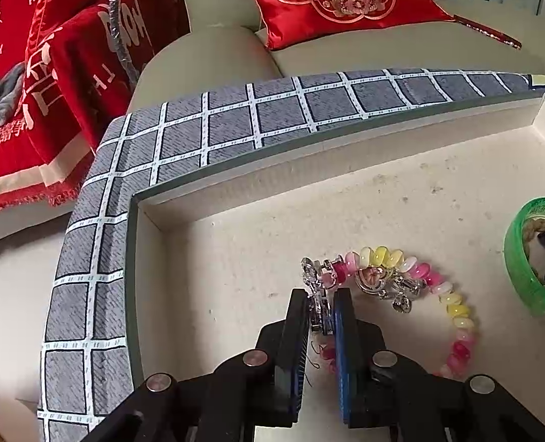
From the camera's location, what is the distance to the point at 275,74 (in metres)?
0.452

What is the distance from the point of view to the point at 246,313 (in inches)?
5.51

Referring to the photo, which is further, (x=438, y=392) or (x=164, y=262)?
(x=164, y=262)

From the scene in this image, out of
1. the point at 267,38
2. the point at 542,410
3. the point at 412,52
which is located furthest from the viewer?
the point at 267,38

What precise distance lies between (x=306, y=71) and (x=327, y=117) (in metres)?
0.301

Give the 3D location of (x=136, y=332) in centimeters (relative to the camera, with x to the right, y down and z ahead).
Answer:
(-5.7, 4.5, 11.4)

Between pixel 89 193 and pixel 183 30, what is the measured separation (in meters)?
1.055

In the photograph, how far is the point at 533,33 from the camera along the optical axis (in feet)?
1.357

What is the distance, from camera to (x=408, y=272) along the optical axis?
12.5 centimetres

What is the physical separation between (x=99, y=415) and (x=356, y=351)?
0.142 metres

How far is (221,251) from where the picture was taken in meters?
0.162

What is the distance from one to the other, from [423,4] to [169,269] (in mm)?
719

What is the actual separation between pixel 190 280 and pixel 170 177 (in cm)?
8.8

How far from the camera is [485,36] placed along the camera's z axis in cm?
43.7

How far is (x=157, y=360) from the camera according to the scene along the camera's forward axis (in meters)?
0.118

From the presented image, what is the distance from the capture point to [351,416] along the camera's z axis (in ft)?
0.197

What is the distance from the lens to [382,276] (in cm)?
12.7

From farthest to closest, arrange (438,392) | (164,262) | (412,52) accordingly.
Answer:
1. (412,52)
2. (164,262)
3. (438,392)

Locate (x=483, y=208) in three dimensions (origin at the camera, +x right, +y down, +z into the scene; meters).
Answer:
(0.117, -0.007, 0.145)

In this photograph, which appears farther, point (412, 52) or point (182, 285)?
point (412, 52)

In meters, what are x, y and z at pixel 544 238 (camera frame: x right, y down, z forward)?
(0.142, 0.010, 0.119)

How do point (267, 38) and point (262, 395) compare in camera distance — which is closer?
point (262, 395)

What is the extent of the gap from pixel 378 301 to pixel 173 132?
0.198 m
